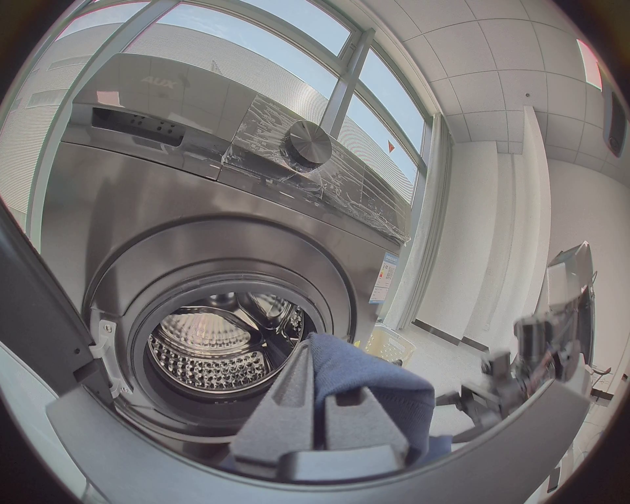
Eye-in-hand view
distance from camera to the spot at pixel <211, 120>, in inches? It's about 4.8 inches away.
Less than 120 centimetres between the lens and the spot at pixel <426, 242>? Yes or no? no
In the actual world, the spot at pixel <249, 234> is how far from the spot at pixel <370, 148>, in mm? About 1463 millimetres.
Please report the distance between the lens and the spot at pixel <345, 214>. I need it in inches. Depth: 9.5 inches.
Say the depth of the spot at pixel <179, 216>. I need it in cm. 13.7 centimetres from the camera.
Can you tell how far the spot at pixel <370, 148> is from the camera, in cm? 125.4 centimetres, roughly.
